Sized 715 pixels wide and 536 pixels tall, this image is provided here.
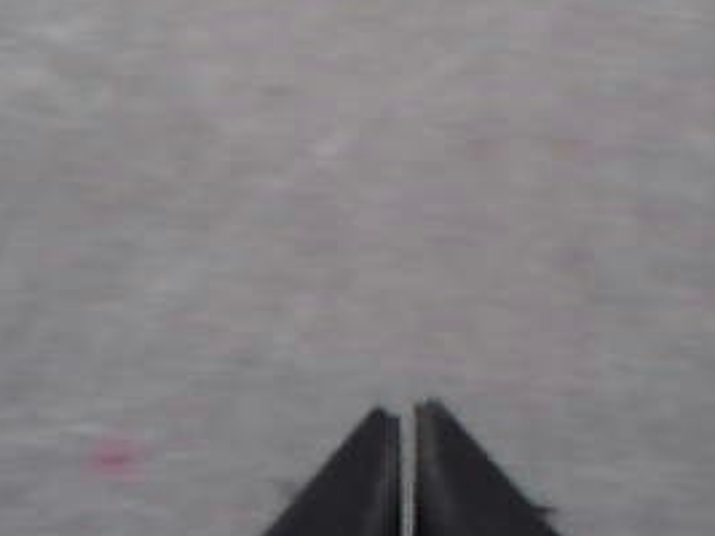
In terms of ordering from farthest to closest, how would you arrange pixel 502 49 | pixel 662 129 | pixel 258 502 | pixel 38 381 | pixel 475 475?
pixel 502 49 > pixel 662 129 > pixel 38 381 > pixel 258 502 > pixel 475 475

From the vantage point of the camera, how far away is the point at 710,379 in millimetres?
286

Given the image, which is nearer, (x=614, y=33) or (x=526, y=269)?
(x=526, y=269)

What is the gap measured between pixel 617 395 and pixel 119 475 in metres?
0.112

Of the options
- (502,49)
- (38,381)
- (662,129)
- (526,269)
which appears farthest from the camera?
(502,49)

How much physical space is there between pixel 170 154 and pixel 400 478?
24.4 cm

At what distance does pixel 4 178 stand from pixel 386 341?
0.386 feet

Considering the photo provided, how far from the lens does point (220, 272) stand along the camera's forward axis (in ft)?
1.005

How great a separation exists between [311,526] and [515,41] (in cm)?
32.0

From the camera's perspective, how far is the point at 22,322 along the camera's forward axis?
11.41 inches

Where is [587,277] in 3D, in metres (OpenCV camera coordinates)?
(0.059, 0.002, 0.311)

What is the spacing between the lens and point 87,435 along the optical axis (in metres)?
0.265

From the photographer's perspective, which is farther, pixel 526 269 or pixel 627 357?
pixel 526 269

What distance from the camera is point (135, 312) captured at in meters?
0.294

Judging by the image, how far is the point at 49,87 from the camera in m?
0.364

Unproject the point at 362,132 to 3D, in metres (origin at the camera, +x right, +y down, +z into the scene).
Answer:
(0.002, -0.040, 0.354)

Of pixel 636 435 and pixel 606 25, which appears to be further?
pixel 606 25

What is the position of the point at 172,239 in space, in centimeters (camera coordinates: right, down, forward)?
(-4.8, -0.7, 31.4)

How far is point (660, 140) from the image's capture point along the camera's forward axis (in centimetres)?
35.9

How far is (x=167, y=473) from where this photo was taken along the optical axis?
259 millimetres

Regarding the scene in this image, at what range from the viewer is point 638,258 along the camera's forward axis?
1.041ft

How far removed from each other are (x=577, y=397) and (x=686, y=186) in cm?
9.3

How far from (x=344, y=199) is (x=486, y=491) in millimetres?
228
